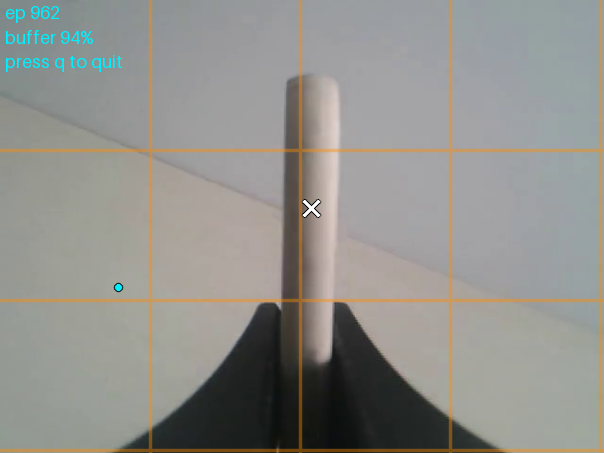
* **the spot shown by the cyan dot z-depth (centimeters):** 33
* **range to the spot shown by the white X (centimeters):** 9
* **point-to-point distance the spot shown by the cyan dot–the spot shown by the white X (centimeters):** 28
